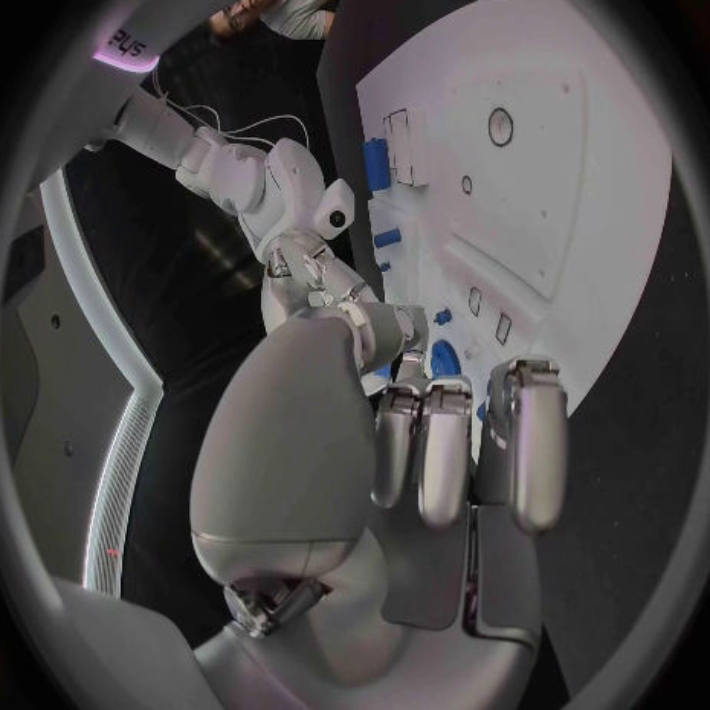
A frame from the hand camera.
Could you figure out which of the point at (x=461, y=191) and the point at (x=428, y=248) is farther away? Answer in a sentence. Measured from the camera, the farther of the point at (x=461, y=191) and the point at (x=428, y=248) is the point at (x=428, y=248).
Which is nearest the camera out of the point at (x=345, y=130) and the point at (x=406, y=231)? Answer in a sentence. Of the point at (x=345, y=130) and the point at (x=406, y=231), the lower depth value goes to the point at (x=406, y=231).
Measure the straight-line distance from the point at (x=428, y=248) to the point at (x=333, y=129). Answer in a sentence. The actual distance between the point at (x=428, y=248) and the point at (x=333, y=129) is close to 42.4 cm.
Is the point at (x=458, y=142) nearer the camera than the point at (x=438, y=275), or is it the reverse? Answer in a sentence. Of the point at (x=458, y=142) and the point at (x=438, y=275), the lower depth value goes to the point at (x=458, y=142).
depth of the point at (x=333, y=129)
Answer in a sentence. The distance between the lens and the point at (x=333, y=129) is 40.5 cm.
